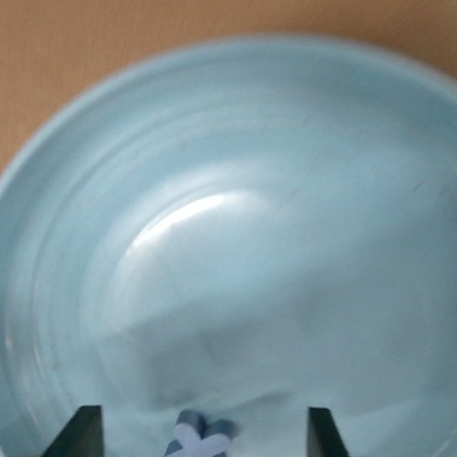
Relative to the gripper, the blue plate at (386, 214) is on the right.
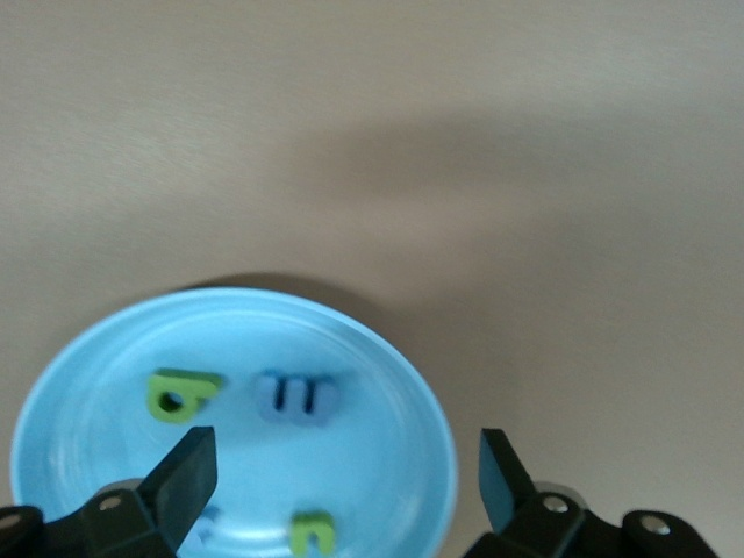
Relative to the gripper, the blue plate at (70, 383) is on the left.
